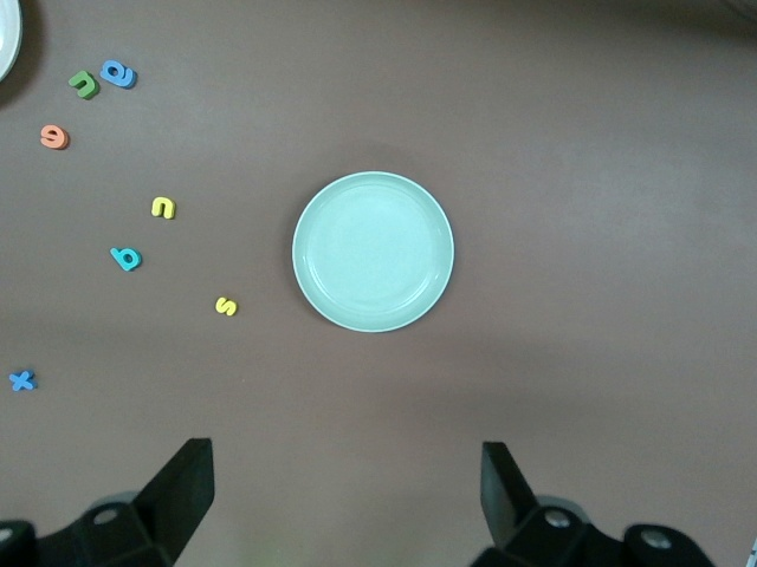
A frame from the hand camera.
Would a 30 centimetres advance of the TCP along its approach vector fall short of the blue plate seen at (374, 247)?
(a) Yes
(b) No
a

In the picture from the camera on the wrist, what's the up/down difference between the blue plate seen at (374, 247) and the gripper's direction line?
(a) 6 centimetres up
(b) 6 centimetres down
a

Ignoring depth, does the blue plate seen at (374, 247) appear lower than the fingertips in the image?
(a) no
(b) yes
a

